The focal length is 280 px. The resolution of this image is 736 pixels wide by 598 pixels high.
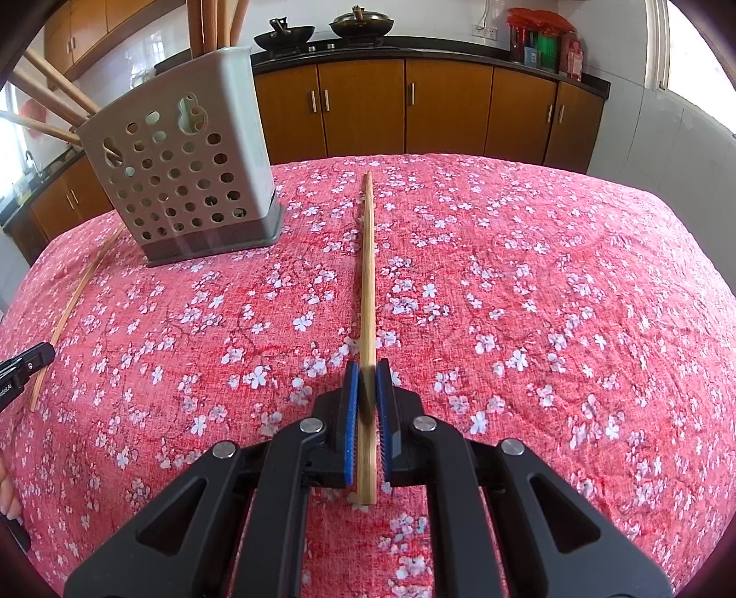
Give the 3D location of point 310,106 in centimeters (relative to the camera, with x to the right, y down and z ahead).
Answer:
(-25.1, -85.8, 103.6)

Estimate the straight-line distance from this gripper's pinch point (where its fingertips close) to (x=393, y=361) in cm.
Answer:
1.3

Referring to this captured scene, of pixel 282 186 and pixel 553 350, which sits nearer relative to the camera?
pixel 553 350

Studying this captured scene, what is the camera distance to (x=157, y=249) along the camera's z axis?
0.608ft

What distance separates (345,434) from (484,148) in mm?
1506

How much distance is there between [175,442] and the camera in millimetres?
103

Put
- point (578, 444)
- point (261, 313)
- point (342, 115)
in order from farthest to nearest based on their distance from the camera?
point (342, 115), point (261, 313), point (578, 444)

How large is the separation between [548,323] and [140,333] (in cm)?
25.8

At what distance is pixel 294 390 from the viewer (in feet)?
0.41

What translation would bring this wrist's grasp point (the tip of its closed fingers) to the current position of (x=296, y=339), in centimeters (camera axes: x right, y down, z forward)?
(-3.8, -1.6, 1.4)

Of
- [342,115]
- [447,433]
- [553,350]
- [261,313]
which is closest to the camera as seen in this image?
[447,433]

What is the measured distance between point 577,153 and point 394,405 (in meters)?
1.82

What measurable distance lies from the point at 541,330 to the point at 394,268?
0.315ft

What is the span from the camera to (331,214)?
21.7cm

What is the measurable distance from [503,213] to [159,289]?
0.926 ft

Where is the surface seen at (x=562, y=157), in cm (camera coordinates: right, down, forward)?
(110.0, -80.2, 117.2)

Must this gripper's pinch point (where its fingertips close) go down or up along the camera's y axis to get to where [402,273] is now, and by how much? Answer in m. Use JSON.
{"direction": "up", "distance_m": 0.052}

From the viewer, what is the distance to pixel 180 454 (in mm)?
100

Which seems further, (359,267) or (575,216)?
(575,216)

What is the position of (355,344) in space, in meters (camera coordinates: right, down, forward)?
(-0.006, 0.022, 0.140)

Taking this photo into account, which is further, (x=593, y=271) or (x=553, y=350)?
(x=593, y=271)

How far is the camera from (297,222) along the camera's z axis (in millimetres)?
214

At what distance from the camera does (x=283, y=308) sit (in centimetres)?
15.7

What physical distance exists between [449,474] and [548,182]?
339mm

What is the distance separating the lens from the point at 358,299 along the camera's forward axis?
0.16 meters

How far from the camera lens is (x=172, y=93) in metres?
0.10

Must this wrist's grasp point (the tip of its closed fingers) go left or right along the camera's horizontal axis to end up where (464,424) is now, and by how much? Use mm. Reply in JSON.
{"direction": "right", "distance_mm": 41}
